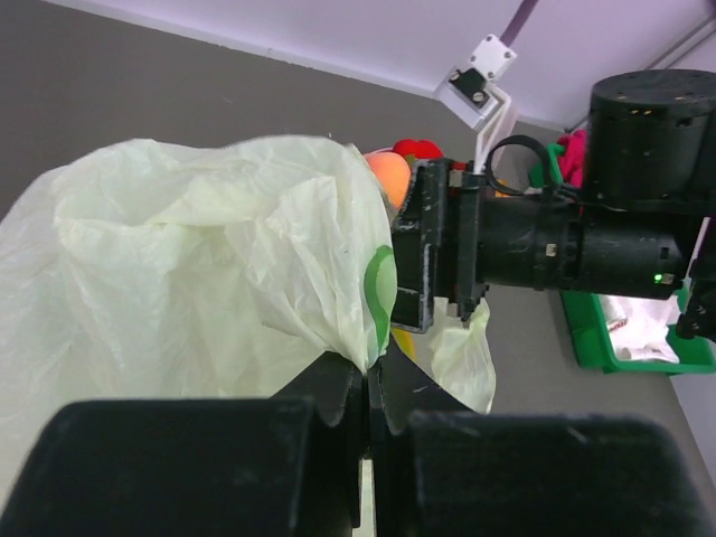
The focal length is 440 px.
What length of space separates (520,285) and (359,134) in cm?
41.3

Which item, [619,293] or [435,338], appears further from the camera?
[435,338]

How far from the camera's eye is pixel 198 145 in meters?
0.49

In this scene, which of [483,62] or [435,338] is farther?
[435,338]

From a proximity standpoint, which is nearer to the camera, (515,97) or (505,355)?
(505,355)

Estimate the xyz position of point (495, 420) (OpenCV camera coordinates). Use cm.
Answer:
(1.0, 1.2, 3.3)

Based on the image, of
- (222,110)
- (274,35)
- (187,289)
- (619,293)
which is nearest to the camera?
(187,289)

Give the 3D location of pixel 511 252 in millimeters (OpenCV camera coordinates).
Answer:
(87, -10, 255)

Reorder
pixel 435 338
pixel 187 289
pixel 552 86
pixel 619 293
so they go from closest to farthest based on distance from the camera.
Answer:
pixel 187 289, pixel 619 293, pixel 435 338, pixel 552 86

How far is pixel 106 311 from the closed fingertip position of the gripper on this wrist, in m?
0.10

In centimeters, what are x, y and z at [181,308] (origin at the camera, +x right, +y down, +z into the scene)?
(-7.1, 1.5, 17.0)

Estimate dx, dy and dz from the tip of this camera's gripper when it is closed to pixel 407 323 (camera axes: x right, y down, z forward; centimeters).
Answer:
(2.6, 1.4, 11.5)

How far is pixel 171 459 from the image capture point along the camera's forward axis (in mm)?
32

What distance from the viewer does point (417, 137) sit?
0.67 metres

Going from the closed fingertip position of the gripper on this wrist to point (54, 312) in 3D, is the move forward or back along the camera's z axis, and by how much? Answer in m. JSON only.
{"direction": "forward", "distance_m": 0.032}

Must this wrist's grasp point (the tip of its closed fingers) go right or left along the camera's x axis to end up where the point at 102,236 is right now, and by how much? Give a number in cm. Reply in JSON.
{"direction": "left", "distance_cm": 10.5}

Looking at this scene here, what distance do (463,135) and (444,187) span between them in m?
0.52

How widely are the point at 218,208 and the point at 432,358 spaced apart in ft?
0.86

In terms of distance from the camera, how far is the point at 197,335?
169mm

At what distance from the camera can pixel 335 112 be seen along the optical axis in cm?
61.1

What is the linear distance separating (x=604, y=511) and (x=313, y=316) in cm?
9.0

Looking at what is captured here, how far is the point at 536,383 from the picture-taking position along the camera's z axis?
1.882 feet

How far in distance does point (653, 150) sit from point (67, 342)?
10.66 inches

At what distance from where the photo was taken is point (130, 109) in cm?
47.6

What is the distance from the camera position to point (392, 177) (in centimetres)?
48.4

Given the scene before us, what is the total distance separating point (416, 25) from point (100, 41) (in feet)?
1.34

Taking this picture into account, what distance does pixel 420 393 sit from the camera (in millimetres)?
84
